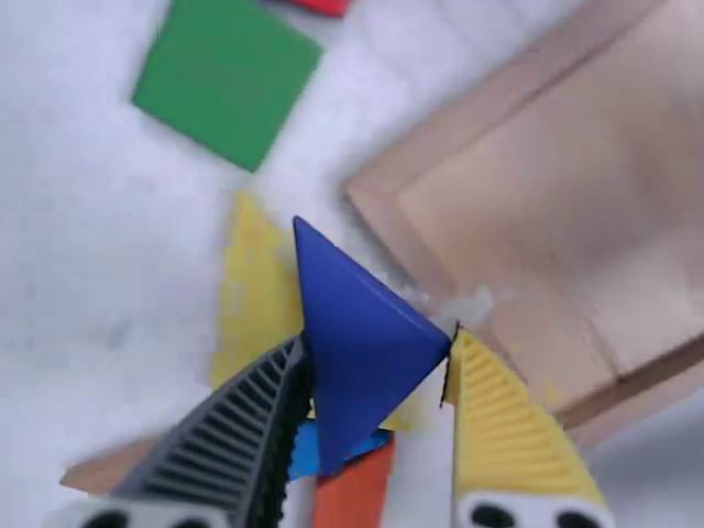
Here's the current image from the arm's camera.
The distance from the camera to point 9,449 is 177 mm.
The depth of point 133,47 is 127 mm.
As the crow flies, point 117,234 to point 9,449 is 97 mm.
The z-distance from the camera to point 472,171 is 138 mm.
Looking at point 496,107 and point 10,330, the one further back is point 10,330.
